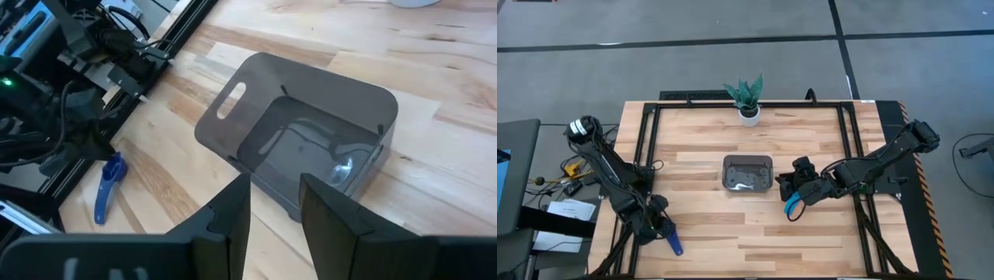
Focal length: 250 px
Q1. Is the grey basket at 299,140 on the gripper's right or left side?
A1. right

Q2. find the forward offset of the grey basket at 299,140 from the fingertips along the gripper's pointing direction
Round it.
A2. 22 cm

